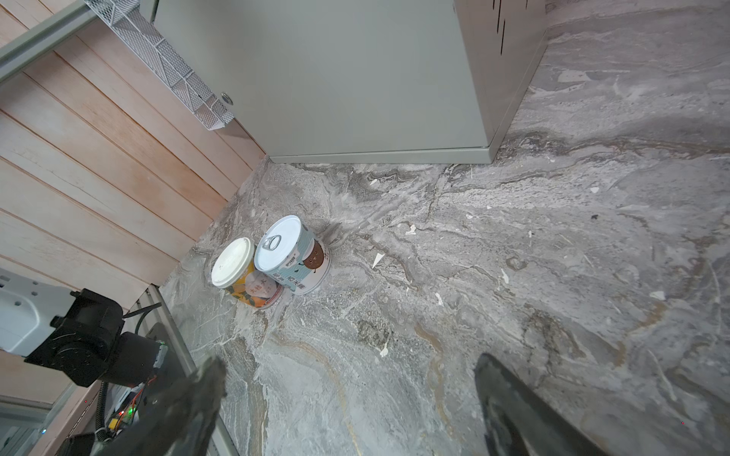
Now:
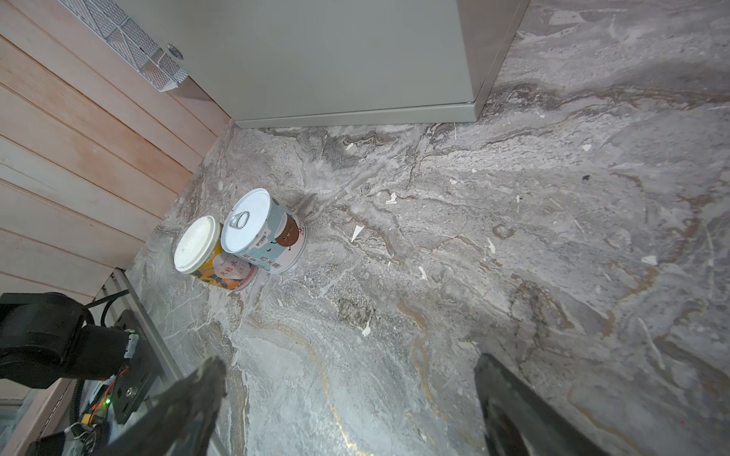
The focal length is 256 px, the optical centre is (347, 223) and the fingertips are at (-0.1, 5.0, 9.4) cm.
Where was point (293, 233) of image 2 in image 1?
[319, 257]
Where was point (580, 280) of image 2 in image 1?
[591, 312]
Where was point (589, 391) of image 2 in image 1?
[602, 419]
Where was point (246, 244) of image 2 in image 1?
[277, 264]
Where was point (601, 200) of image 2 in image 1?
[609, 237]
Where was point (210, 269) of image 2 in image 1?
[242, 285]
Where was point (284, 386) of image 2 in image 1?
[303, 402]
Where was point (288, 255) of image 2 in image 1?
[313, 277]
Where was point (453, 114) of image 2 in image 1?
[469, 157]
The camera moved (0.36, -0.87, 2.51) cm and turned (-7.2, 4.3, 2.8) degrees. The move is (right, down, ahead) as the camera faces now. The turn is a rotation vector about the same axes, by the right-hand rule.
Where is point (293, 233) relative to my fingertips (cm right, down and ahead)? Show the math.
Match in image 1: (319, 257)
Lens distortion: small
With the camera's turn undone = (319, 257) rotated by (7.2, -4.3, -2.8) degrees = (301, 227)
Parallax in x = 301 − 293 = 8 px, too small to triangulate
Estimated depth ≈ 28.8 cm
Right of the camera = (x − centre x) × depth ÷ focal length = (293 − 347) × 28.8 ÷ 256 = -6.1 cm
Down from the camera = (y − centre y) × depth ÷ focal length = (233 − 223) × 28.8 ÷ 256 = 1.1 cm
From the fingertips = (right, down, depth) − fingertips = (-6.1, 1.1, 28.8) − (-0.1, 5.0, 9.4) = (-6.0, -3.9, 19.4) cm
Is that point where the fingertips would close? no
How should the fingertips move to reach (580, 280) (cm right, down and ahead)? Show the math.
Match in image 1: (591, 312)
Lens distortion: small
With the camera's turn undone = (591, 312) rotated by (7.2, -4.3, -2.8) degrees = (553, 263)
Parallax in x = 553 − 580 = -27 px
Pixels from centre = 553 − 347 = 206 px
Depth = (focal length × move right − pixels from centre × move ahead) ÷ parallax = (256 × 0.36 − 206 × 2.51) ÷ (-27) = (92.16 − 517.06) ÷ (-27) = -424.9 ÷ (-27) = 15.7 cm
Right of the camera ≈ 14.4 cm
Down from the camera ≈ 3.3 cm
From the fingertips = (right, down, depth) − fingertips = (14.4, 3.3, 15.7) − (-0.1, 5.0, 9.4) = (14.5, -1.7, 6.3) cm
Is that point where the fingertips would close? no
